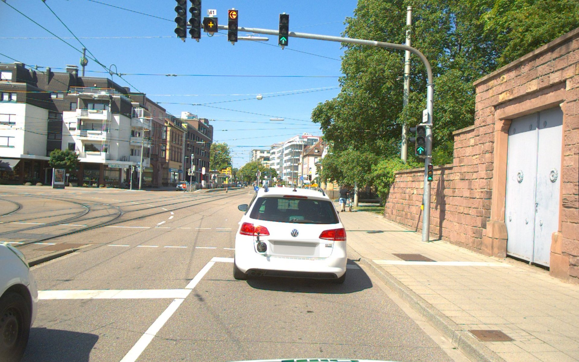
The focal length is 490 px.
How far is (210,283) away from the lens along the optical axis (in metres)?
7.26

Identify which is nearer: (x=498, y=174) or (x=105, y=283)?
(x=105, y=283)

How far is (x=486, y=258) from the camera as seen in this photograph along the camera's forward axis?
10314mm

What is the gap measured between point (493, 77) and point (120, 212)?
17774 millimetres

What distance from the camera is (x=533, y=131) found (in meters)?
9.80

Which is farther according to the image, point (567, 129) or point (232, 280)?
point (567, 129)

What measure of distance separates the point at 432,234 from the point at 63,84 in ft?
222

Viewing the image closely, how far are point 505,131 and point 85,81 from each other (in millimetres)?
71897

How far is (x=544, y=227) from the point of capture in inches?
364

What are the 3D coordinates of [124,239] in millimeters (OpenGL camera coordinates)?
(-4314, -1495, -12355)

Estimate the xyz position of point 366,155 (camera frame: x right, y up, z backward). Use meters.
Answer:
(5.56, 1.67, -37.68)

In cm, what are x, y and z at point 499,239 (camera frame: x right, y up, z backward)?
(450, -130, -1069)

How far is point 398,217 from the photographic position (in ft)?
64.8

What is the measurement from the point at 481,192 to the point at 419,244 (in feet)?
7.54

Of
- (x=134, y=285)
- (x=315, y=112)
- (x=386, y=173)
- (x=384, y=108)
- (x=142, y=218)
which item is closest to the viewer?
(x=134, y=285)

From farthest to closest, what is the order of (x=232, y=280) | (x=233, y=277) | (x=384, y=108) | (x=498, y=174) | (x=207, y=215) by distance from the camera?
(x=384, y=108) → (x=207, y=215) → (x=498, y=174) → (x=233, y=277) → (x=232, y=280)

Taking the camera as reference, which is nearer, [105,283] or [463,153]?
[105,283]

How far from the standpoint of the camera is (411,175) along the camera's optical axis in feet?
58.9

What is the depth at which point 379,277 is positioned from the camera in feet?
28.0

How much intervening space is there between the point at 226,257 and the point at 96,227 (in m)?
7.50

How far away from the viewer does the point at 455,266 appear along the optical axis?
917 cm

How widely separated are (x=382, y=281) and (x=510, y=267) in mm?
2779

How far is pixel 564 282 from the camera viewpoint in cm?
761
